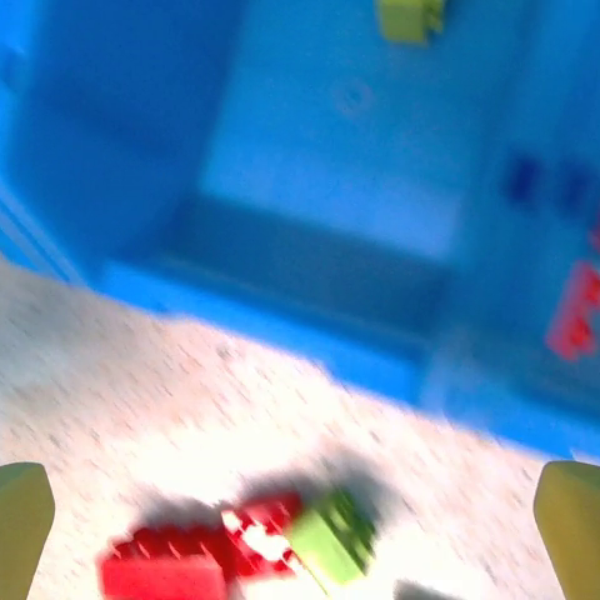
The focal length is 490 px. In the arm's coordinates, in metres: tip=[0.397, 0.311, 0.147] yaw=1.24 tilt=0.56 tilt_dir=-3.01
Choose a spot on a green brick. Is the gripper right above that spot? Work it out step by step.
Green brick: at (330, 538)
Where the gripper would land: (372, 391)
Error right in the image ≈ -0.014 m
Error up in the image ≈ -0.055 m
Image right, in the arm's axes = (cos(yaw), sin(yaw)) = (cos(1.24), sin(1.24)) = (0.325, 0.946)
Image up, in the arm's axes = (-sin(yaw), cos(yaw)) = (-0.946, 0.325)
Move = error right × image right + error up × image up = -0.014 × (0.325, 0.946) + (-0.055) × (-0.946, 0.325) = (0.047, -0.031) m
New position = tip + move = (0.397, 0.311) + (0.047, -0.031) = (0.444, 0.280) m
Length of the move = √(0.047² + (-0.031)²) = 0.056 m
Lined up (within 0.02 m)? 0.056 ≥ 0.02, so no
